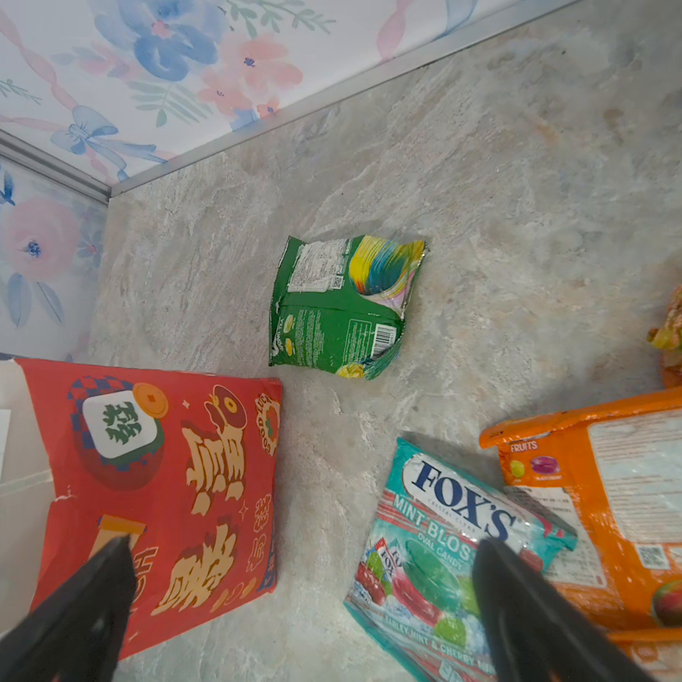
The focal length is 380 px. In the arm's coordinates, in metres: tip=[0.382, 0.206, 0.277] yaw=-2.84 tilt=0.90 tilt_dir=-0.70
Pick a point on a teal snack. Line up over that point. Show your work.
Teal snack: at (445, 543)
Spot straight below the gripper: (477, 484)
Offset right in the image ≈ -0.026 m
Offset up in the image ≈ -0.039 m
Image right, in the arm's axes = (cos(yaw), sin(yaw)) = (cos(-2.84), sin(-2.84)) = (-0.955, -0.297)
Image up, in the arm's axes = (-sin(yaw), cos(yaw)) = (0.297, -0.955)
Move = offset right × image right + offset up × image up = -0.026 × (-0.955, -0.297) + (-0.039) × (0.297, -0.955) = (0.013, 0.045) m
Goal = tip + move = (0.382, 0.206) + (0.013, 0.045) = (0.395, 0.251) m
Length of the move = √(0.013² + 0.045²) = 0.047 m
Lined up before moving (within 0.02 m)? 0.047 ≥ 0.02, so no
